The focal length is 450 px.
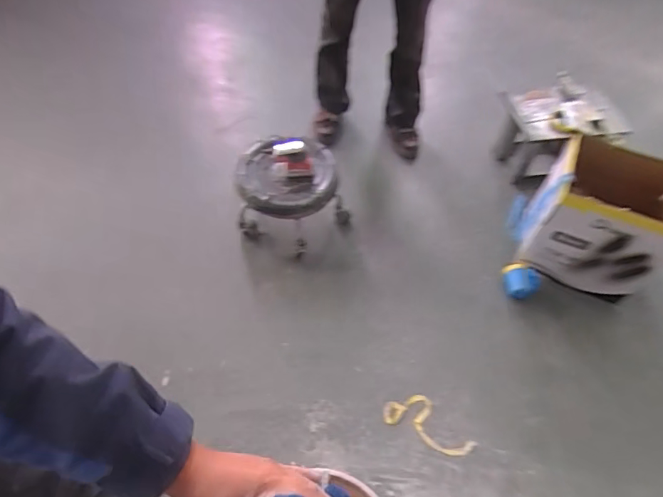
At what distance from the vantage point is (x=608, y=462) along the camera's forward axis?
1132mm

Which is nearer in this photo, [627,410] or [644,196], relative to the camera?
[627,410]

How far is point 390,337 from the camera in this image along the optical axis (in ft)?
4.142

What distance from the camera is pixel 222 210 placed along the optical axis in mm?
1582

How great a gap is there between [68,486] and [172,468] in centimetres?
72.7

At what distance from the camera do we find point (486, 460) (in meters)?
1.132

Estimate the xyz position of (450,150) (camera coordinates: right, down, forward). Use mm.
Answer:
(430, -353, 1623)

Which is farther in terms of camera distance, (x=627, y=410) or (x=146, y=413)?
(x=627, y=410)

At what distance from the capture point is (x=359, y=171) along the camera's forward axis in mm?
1635

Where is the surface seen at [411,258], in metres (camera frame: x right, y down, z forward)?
(0.248, 0.030, 1.396)

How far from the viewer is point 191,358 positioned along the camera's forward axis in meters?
1.309

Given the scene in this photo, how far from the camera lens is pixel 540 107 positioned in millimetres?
1477

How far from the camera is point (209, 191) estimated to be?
1.600 metres

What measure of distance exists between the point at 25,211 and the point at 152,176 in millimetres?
532

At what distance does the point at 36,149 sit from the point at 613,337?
209.0 centimetres

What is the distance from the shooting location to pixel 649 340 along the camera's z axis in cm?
131.2

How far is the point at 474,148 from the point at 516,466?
103.1 centimetres

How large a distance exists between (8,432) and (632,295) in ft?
5.034

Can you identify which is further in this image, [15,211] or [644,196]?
[15,211]

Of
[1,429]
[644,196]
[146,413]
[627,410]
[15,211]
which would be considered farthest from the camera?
[15,211]

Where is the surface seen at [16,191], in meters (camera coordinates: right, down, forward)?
(-1.208, -0.218, 1.774)

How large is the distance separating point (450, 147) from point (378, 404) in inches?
37.02

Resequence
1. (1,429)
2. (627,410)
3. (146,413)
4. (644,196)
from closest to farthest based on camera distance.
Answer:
1. (1,429)
2. (146,413)
3. (627,410)
4. (644,196)
